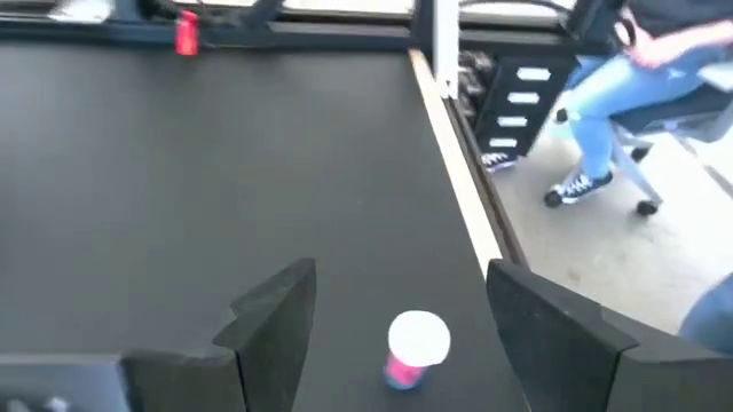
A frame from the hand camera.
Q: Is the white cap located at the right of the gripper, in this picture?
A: yes
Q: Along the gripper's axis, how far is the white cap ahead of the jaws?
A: approx. 0.058 m
